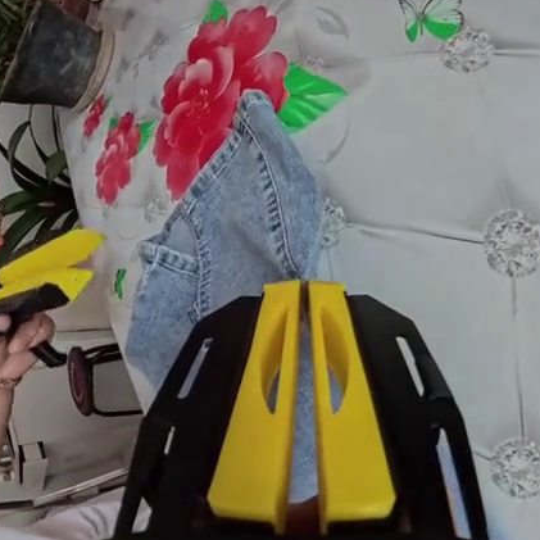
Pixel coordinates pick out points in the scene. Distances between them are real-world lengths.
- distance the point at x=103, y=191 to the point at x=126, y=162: 8.0 cm
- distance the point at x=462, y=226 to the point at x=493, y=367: 8.8 cm
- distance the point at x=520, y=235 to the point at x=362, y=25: 21.0 cm
